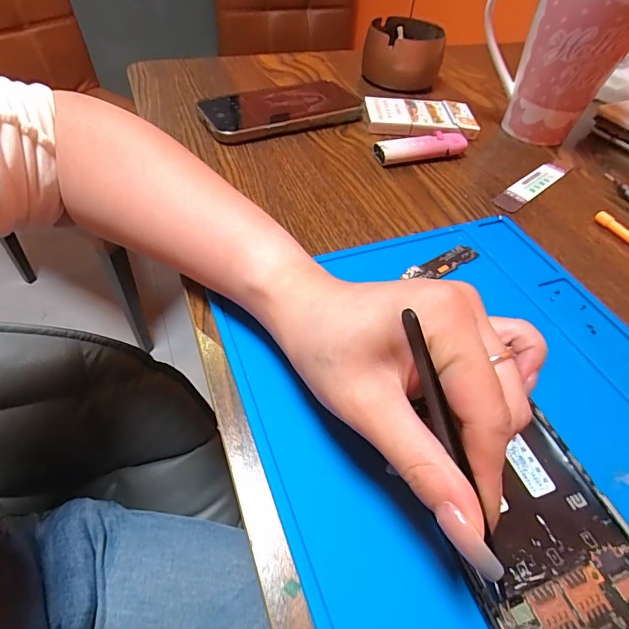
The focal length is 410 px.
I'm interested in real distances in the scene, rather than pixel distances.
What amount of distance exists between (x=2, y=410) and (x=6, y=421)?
13 millimetres

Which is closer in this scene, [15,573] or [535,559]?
[535,559]

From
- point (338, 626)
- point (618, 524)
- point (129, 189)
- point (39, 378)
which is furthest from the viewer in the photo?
point (39, 378)

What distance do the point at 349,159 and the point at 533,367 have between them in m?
0.251

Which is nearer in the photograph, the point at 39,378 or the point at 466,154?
the point at 466,154

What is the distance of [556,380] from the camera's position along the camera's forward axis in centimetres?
21.8

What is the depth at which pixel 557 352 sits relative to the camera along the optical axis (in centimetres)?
23.0

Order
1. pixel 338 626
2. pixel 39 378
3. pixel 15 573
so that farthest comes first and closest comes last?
pixel 39 378
pixel 15 573
pixel 338 626

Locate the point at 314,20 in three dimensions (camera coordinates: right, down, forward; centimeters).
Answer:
(0.1, -85.8, 118.8)

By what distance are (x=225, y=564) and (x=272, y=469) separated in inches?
9.21

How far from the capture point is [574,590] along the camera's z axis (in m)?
0.150

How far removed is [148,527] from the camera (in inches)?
14.90

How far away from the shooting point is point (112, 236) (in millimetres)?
252

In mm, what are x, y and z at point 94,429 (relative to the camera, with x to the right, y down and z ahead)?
(-243, 127, 450)

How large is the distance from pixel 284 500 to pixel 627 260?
0.966ft

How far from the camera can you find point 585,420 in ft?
0.671

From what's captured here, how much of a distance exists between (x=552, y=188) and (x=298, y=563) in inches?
13.77

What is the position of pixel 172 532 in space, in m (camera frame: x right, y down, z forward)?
(-0.130, 0.200, 0.374)

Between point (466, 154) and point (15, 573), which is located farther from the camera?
point (466, 154)

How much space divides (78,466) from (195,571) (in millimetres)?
210

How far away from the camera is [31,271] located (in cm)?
123.5

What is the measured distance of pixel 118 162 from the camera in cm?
22.6

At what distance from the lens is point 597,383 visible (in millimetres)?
221
